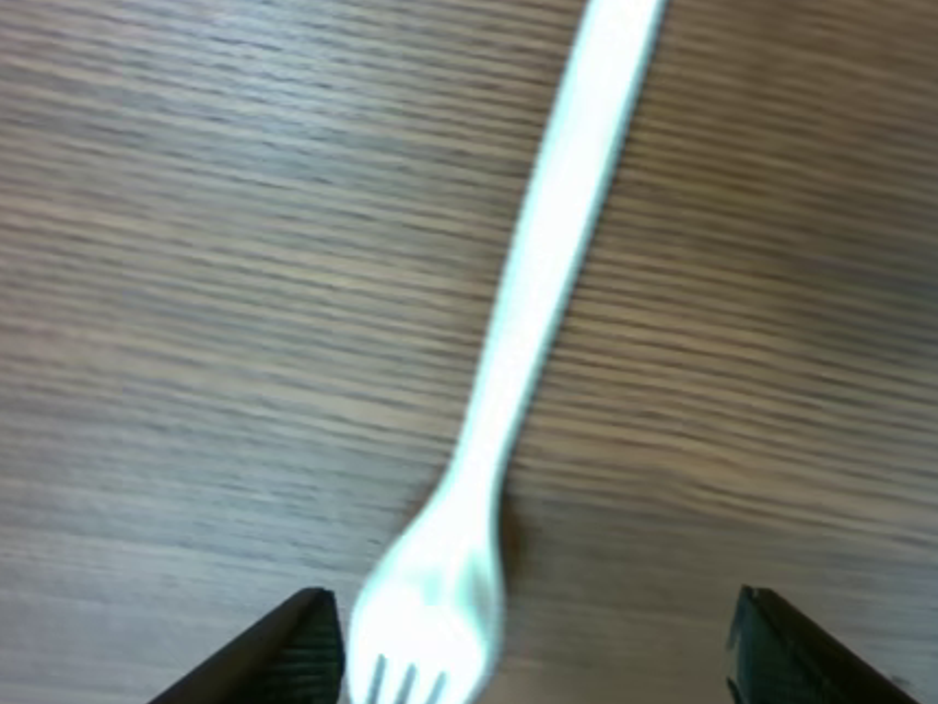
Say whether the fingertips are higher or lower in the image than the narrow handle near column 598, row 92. Lower.
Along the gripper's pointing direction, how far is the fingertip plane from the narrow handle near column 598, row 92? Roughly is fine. 5 cm.
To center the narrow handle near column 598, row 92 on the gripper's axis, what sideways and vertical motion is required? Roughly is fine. Right 1 cm; up 6 cm.
